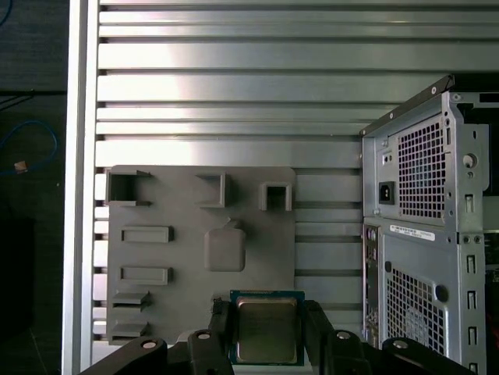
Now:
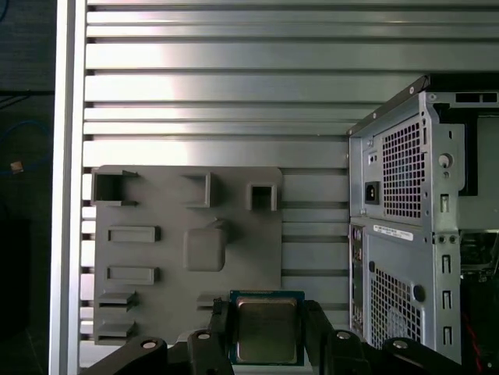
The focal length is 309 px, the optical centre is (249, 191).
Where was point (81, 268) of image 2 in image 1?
[93, 268]
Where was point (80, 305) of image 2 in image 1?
[93, 306]
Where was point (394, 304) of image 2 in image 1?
[413, 304]
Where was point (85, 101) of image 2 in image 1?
[97, 101]
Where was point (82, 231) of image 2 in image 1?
[94, 231]
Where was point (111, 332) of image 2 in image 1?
[125, 332]
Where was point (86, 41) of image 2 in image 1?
[99, 41]
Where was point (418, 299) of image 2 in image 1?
[440, 299]
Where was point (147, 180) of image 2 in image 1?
[160, 181]
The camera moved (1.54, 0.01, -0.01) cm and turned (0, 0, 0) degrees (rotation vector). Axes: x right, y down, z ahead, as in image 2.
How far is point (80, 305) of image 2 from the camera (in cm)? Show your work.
Match in image 1: (93, 306)
Lens distortion: small
Without the rotation = (93, 306) rotated by (0, 0, 0) degrees = (93, 306)
Parallax in x = 93 - 80 = 13 px
Pixels from centre = 93 - 249 = -156 px
Depth = (focal length · move right - pixels from centre · move ahead) / parallax = (309 · 1.54 - (-156) · (-0.01)) / 13 = (475.86 - 1.56) / 13 = 474.3 / 13 = 36.5 cm
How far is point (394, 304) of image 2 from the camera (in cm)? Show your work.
Match in image 1: (413, 304)
Lens distortion: small
Without the rotation = (413, 304) rotated by (0, 0, 0) degrees = (413, 304)
Parallax in x = 413 - 394 = 19 px
Pixels from centre = 413 - 249 = 164 px
Depth = (focal length · move right - pixels from centre · move ahead) / parallax = (309 · 1.54 - 164 · (-0.01)) / 19 = (475.86 - (-1.64)) / 19 = 477.5 / 19 = 25.1 cm
